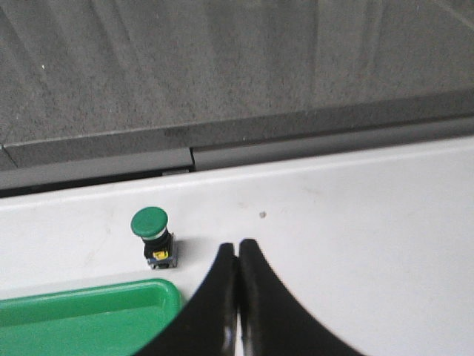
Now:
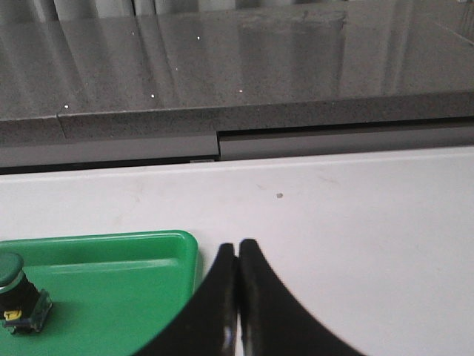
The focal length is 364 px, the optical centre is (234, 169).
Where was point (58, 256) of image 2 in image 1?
[26, 317]
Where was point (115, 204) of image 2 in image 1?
[83, 239]
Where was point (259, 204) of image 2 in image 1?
[241, 230]
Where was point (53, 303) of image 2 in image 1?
out of view
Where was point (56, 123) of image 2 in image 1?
[3, 154]
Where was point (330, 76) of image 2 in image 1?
[310, 72]
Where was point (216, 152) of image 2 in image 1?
[190, 163]
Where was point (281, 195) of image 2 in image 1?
[264, 214]
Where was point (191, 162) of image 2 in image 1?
[163, 174]
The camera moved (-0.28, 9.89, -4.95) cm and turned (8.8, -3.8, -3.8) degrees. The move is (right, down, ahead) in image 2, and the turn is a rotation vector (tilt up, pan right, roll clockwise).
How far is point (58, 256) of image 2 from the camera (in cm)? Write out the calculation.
In image 1: (26, 317)
Lens distortion: small
Without the rotation = (26, 317) rotated by (-8.8, 3.8, 3.8) degrees = (32, 365)
Disparity in y = 365 - 256 = 109 px
Pixels from centre = 365 - 169 = 196 px
Depth = (focal length * move down - pixels from centre * move ahead) / disparity = (364 * 9.89 - 196 * (-4.95)) / 109 = (3599.96 - (-970.2)) / 109 = 4570.16 / 109 = 41.9 cm
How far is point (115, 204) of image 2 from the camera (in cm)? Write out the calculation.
In image 1: (83, 239)
Lens distortion: small
Without the rotation = (83, 239) rotated by (-8.8, 3.8, 3.8) degrees = (99, 287)
Disparity in y = 287 - 204 = 83 px
Pixels from centre = 287 - 169 = 118 px
Depth = (focal length * move down - pixels from centre * move ahead) / disparity = (364 * 9.89 - 118 * (-4.95)) / 83 = (3599.96 - (-584.1)) / 83 = 4184.06 / 83 = 50.4 cm
